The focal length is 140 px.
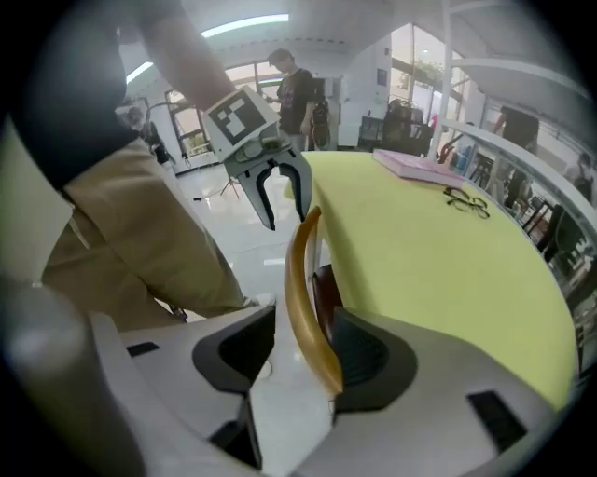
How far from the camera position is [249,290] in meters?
0.92

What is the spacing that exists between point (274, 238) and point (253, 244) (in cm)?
19.9

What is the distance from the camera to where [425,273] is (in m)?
0.11

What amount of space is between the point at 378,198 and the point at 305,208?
0.12m

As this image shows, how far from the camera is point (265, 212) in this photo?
20.7cm

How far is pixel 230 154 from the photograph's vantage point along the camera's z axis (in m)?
0.15

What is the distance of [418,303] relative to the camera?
0.291ft

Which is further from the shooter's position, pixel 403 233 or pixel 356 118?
pixel 356 118

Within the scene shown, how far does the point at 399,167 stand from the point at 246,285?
1.04m

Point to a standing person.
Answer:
[297,88]

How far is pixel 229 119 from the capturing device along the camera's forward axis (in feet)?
0.42

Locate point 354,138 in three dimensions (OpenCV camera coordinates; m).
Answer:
(1.322, -2.449, 2.886)

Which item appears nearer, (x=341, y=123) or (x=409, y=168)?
(x=409, y=168)

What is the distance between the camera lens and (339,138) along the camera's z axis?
9.520ft

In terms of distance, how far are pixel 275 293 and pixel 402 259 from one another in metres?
0.89

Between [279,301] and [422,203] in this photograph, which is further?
[279,301]

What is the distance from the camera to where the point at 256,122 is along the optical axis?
0.14 meters

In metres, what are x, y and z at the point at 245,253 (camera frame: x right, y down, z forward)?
(-0.466, 0.129, 1.151)
